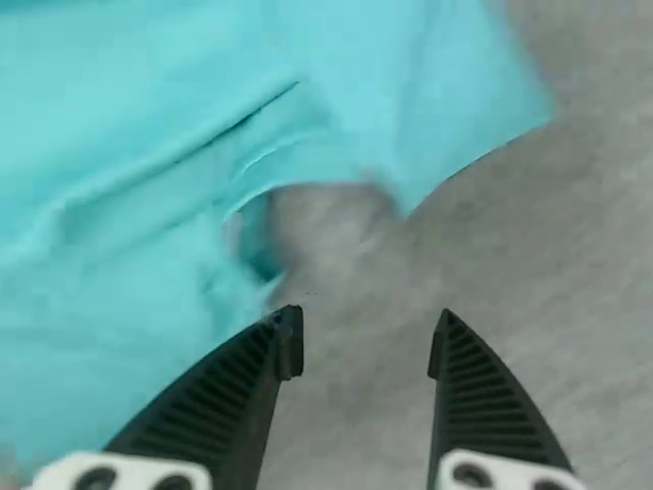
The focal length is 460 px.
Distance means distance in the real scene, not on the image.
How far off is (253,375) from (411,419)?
17.2cm

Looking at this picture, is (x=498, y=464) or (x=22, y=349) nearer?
(x=498, y=464)

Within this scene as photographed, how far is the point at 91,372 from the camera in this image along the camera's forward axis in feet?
0.705

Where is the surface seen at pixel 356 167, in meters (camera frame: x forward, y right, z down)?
(0.210, 0.009, -0.036)

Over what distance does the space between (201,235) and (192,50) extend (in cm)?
7.7

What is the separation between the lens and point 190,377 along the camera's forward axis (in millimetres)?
99

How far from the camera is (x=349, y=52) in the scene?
0.197m

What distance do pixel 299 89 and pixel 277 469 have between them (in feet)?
0.635

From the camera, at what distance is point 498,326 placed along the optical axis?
24.6cm

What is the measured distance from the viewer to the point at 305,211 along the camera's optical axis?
211 millimetres

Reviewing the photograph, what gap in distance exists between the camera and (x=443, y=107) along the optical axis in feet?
0.689

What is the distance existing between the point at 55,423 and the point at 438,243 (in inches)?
8.00

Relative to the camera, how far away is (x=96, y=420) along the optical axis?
0.729 ft

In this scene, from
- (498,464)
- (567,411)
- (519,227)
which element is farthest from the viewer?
(567,411)

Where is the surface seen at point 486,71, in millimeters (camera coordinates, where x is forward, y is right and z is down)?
(210, 68, -79)

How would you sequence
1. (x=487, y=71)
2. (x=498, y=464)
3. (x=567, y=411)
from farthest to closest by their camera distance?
1. (x=567, y=411)
2. (x=487, y=71)
3. (x=498, y=464)

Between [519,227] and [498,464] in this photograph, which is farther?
[519,227]

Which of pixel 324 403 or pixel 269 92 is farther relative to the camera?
pixel 324 403

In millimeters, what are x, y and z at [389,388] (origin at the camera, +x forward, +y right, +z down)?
(245, 28, 76)

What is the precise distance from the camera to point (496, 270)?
0.776ft

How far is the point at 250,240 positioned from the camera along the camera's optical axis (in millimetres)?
210

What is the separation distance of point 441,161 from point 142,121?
13.2 cm
